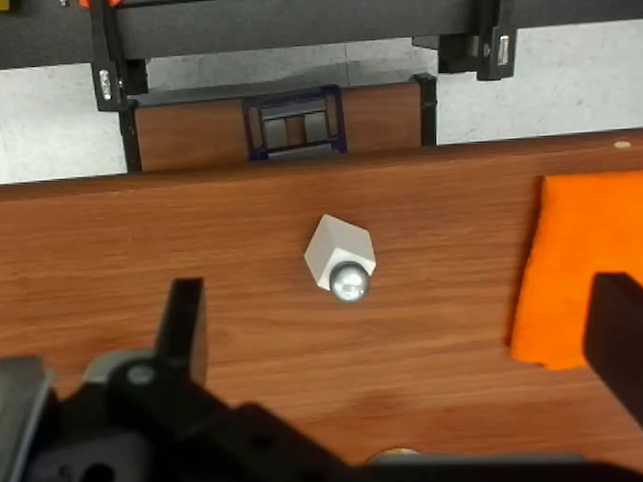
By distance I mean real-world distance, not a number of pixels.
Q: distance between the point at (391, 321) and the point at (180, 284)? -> 38.2cm.
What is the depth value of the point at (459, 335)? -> 53.0cm.
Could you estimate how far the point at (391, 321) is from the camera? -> 52.1cm.
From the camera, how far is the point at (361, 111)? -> 113.1cm.
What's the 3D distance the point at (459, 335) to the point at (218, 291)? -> 18.1cm.
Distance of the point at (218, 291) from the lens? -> 49.8cm.
